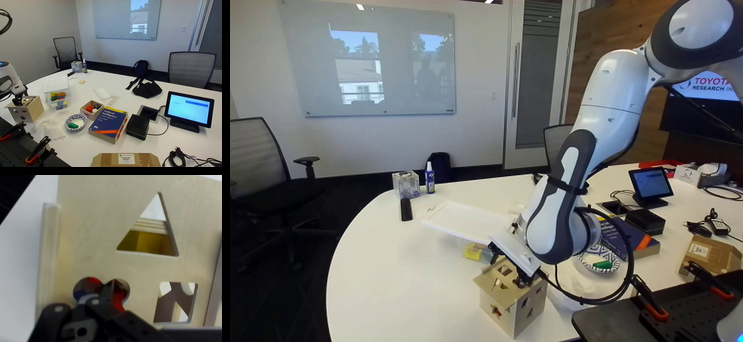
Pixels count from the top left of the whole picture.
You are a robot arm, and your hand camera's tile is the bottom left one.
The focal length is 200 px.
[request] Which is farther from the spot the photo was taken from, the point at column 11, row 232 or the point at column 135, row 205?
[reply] the point at column 11, row 232
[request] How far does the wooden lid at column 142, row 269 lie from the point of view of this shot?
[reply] about 14.4 cm
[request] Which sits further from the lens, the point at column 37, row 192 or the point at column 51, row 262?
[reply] the point at column 37, row 192
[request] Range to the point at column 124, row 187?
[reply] about 13.0 cm
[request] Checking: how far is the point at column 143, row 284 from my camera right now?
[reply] about 14.7 cm
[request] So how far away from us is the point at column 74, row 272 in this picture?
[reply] about 13.5 cm
